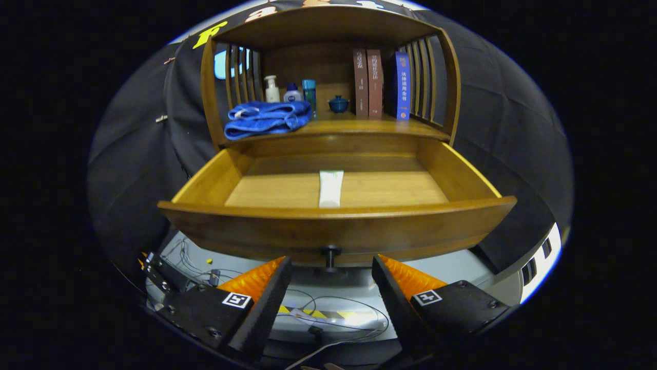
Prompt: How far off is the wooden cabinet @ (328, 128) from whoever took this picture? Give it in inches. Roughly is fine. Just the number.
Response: 13

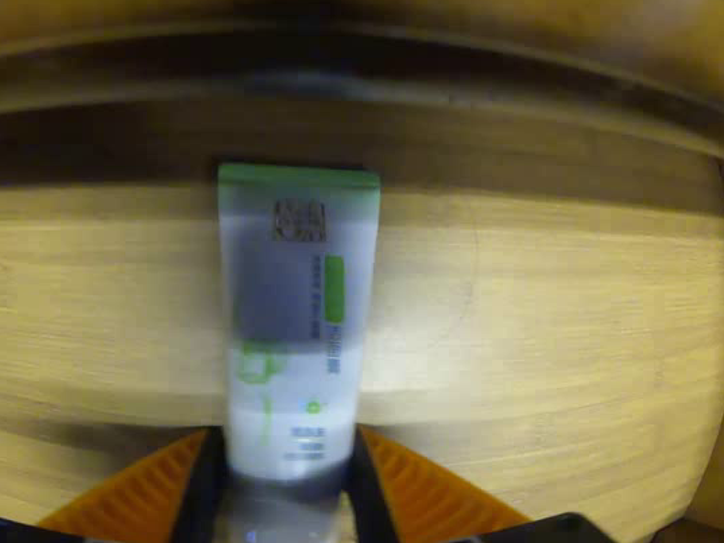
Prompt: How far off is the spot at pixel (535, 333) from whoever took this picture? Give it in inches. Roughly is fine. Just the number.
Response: 6

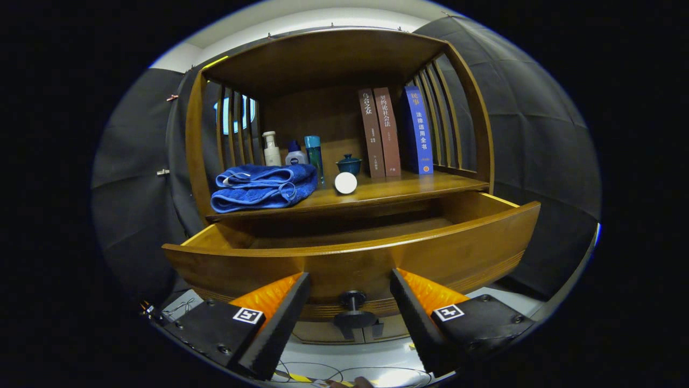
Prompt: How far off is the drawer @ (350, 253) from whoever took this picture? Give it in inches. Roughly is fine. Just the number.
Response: 5

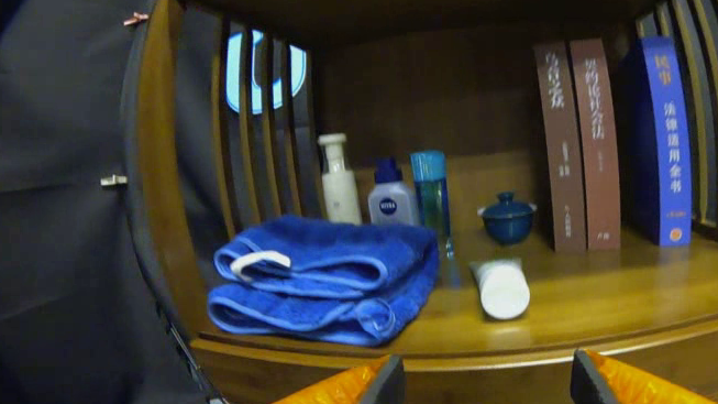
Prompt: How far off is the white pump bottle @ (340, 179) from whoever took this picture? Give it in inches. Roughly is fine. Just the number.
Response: 19

